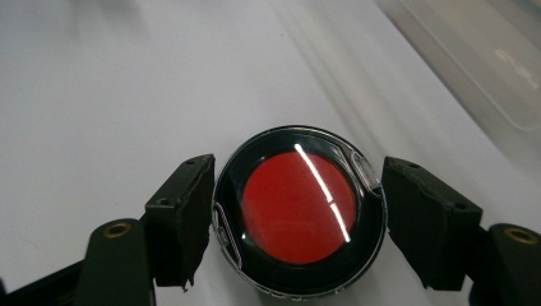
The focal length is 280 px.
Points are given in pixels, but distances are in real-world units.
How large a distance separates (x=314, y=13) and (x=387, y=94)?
2.90 inches

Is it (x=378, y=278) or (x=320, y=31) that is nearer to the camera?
(x=378, y=278)

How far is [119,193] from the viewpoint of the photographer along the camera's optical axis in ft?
0.434

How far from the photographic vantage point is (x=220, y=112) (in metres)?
0.150

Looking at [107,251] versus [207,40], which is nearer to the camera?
[107,251]

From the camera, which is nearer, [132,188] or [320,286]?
[320,286]

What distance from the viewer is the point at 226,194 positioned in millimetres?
84

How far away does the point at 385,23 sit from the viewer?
0.174m

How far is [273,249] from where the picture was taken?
0.254 ft

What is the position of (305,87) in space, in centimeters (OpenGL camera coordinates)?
(2.0, 3.7, -15.5)

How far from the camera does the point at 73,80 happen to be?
0.160 metres

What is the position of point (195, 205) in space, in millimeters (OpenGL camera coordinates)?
(-20, -14, -75)

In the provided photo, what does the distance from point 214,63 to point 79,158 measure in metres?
0.088

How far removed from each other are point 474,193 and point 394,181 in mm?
72

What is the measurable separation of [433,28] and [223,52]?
0.428 ft

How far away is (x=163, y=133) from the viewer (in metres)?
0.145

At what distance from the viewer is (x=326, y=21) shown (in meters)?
0.176

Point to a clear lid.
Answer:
(300,213)
